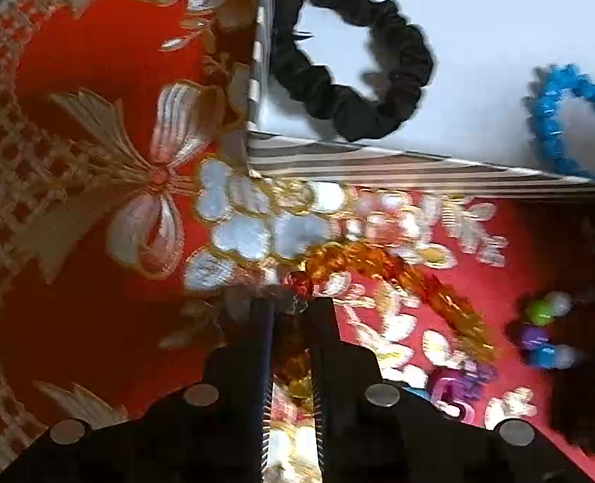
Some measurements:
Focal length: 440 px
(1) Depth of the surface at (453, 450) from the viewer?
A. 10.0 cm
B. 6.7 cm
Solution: B. 6.7 cm
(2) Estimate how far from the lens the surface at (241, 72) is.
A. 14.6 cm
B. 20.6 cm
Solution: A. 14.6 cm
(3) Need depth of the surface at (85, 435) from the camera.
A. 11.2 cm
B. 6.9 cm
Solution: B. 6.9 cm
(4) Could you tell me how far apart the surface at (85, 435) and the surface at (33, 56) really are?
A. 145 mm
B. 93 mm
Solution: A. 145 mm
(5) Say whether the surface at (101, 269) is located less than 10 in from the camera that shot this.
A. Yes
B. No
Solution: A. Yes
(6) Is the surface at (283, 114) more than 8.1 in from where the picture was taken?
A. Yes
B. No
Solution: B. No
